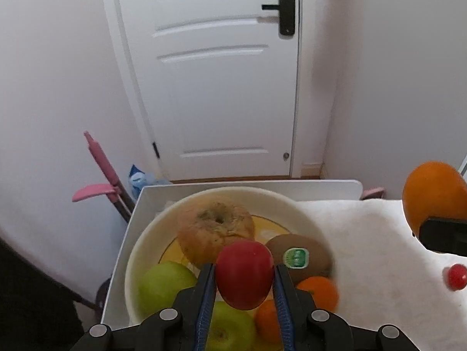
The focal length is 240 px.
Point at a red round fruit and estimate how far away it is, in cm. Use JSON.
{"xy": [245, 263], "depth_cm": 10.6}
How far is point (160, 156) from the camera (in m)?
1.271
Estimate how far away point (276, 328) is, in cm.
16.5
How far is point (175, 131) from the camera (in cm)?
115.6
